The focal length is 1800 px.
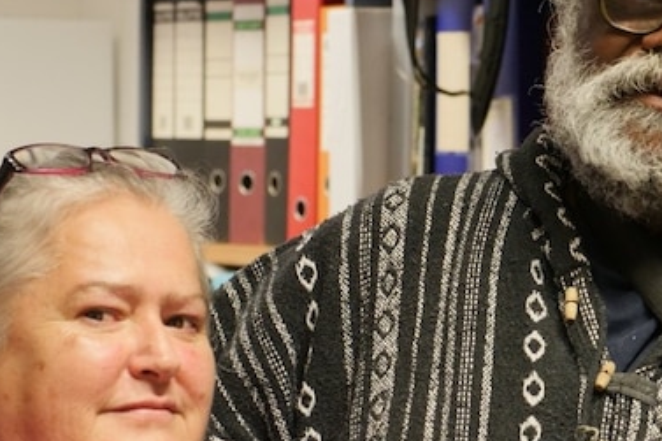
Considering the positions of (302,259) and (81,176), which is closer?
(81,176)

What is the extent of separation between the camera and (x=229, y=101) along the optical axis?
3195 millimetres

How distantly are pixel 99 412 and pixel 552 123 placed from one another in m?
0.57

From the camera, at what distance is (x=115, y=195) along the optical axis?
1516mm

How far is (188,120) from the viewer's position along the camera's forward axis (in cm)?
330

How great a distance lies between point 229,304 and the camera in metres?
1.85

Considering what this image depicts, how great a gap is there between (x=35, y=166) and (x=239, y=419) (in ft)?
1.22

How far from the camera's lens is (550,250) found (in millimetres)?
1706

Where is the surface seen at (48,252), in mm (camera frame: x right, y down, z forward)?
(-228, 26, 1466)

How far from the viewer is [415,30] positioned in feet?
8.77

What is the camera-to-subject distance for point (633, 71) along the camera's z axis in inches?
65.7

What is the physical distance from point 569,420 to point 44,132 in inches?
101

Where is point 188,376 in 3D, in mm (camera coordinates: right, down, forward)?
(-117, 129, 1484)

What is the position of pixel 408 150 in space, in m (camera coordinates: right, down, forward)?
(0.12, -0.11, 2.89)

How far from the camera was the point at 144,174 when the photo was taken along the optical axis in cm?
156

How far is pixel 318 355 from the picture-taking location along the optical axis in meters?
1.75

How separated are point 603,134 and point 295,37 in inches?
55.9

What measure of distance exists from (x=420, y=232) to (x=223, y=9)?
59.5 inches

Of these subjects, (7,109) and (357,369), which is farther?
(7,109)

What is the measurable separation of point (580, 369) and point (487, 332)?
3.9 inches

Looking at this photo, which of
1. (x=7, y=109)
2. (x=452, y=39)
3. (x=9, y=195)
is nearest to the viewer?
(x=9, y=195)

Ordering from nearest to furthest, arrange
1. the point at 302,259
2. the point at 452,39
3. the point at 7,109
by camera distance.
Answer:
the point at 302,259, the point at 452,39, the point at 7,109

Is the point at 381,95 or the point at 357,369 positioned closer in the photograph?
the point at 357,369
